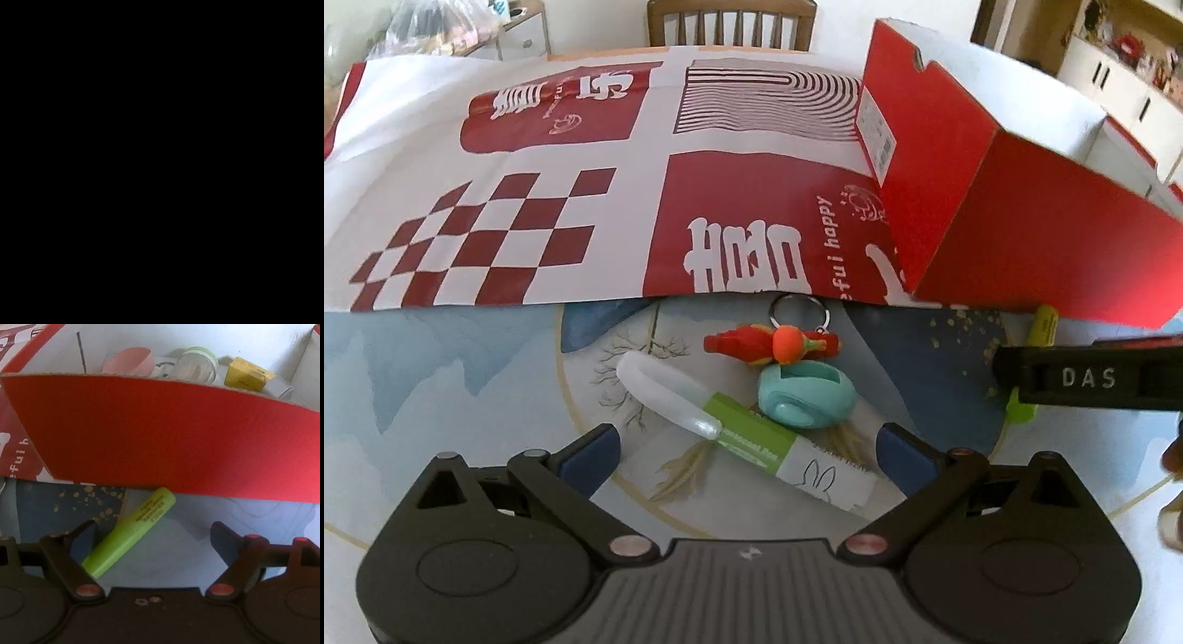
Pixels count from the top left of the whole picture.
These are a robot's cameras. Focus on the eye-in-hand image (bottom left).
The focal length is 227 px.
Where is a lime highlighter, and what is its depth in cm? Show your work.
Location: (130, 532)
Edges: (119, 522), (138, 541)
Apparent size = sqrt((138 - 119)^2 + (541 - 522)^2) = 27 px
Real size ≈ 1.8 cm
Depth = focal length * real size / apparent size = 227 * 1.8 / 27 = 15.1 cm
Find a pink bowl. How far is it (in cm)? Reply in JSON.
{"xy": [130, 360], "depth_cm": 22.4}
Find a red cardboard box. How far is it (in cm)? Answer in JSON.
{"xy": [191, 447], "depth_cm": 12.3}
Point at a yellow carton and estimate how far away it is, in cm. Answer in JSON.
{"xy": [246, 376], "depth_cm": 23.1}
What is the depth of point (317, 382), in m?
0.214
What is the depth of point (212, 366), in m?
0.215
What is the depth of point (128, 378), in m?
0.085
